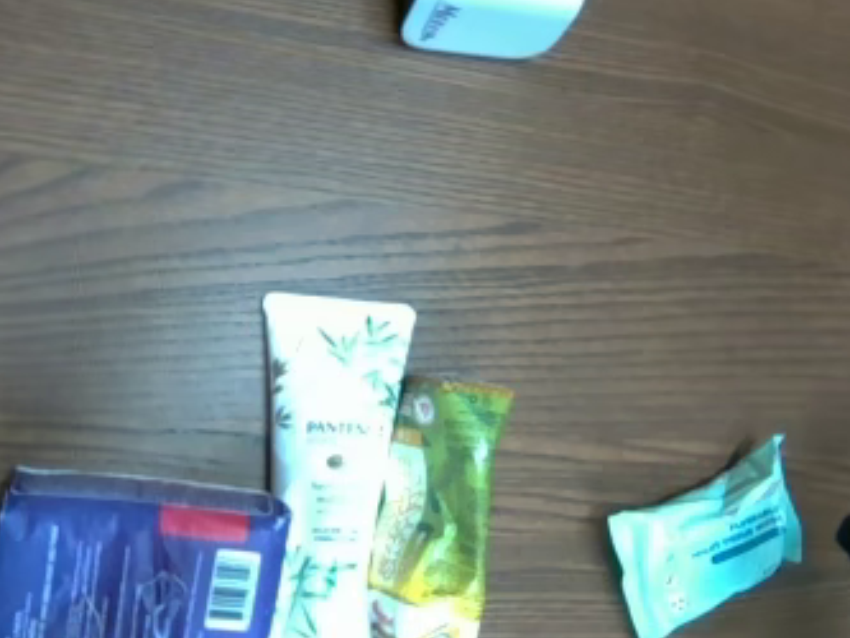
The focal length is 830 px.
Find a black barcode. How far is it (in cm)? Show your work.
Pixel: (236, 572)
Edge pixels: (226, 629), (239, 551)
Apparent span = √((239 - 226)² + (629 - 551)²) = 79 px
True span ≈ 3.3 cm
Depth = focal length × true span / apparent span = 830 × 3.3 / 79 = 34.7 cm
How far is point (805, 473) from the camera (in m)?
0.52
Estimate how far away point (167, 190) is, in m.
0.41
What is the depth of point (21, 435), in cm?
38.1
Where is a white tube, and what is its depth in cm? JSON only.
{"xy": [338, 338], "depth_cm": 41.4}
